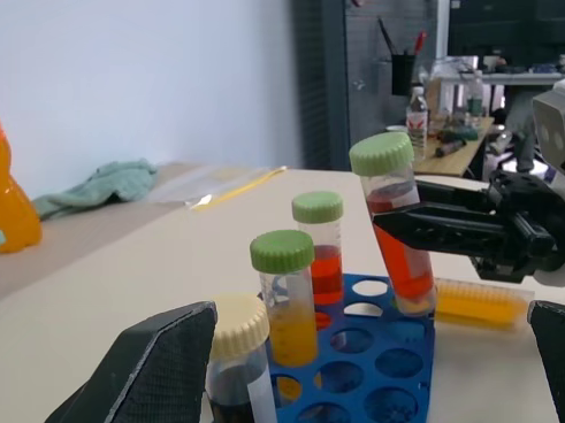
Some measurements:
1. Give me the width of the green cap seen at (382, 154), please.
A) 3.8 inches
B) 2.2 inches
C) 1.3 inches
C) 1.3 inches
